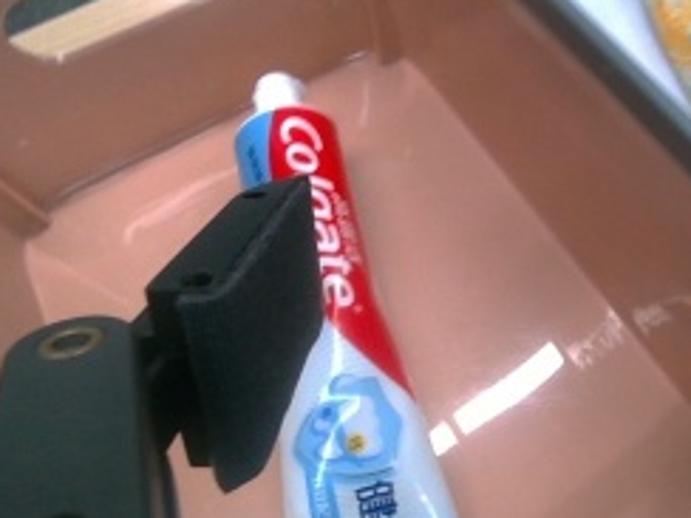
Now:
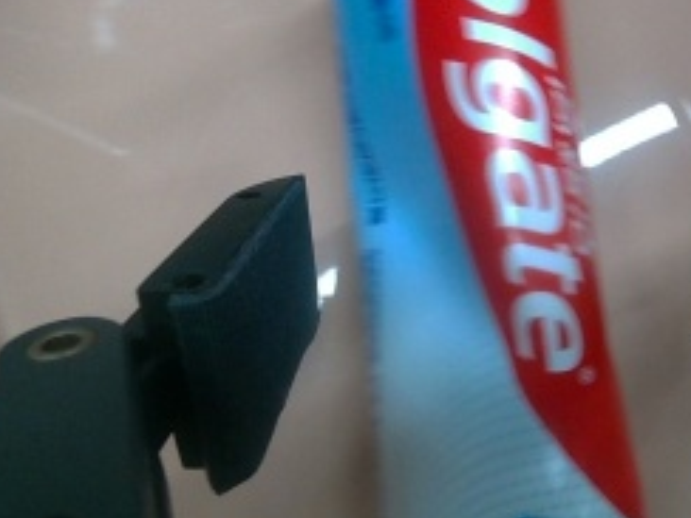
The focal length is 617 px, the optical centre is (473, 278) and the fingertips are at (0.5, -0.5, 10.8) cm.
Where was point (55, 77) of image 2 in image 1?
[100, 251]
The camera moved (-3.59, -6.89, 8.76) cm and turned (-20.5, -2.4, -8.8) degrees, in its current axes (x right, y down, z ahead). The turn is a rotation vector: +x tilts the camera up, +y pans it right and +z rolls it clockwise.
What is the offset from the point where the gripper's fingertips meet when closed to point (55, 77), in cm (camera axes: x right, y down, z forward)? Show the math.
Match in image 1: (100, 251)
Lens distortion: small
Without the rotation = (100, 251) rotated by (20.5, 2.4, 8.8) degrees = (126, -42)
Disparity in y = -42 - 77 = -119 px
Pixels from centre = -42 - 278 = -320 px
Depth = (focal length · move down - pixels from centre · move ahead) / disparity = (617 · (-6.89) - (-320) · 8.76) / (-119) = (-4251.13 - (-2803.2)) / (-119) = -1447.93 / (-119) = 12.2 cm
Right of the camera = (x - centre x) · depth / focal length = (55 - 473) · 12.2 / 617 = -8.3 cm
Down from the camera = (y - centre y) · depth / focal length = (77 - 278) · 12.2 / 617 = -4.0 cm
Offset = (right, down, depth) - fingertips = (-8.3, -4.0, 12.2) - (0.5, -0.5, 10.8) = (-8.8, -3.5, 1.4) cm
Would closing now pinch that exact spot? no
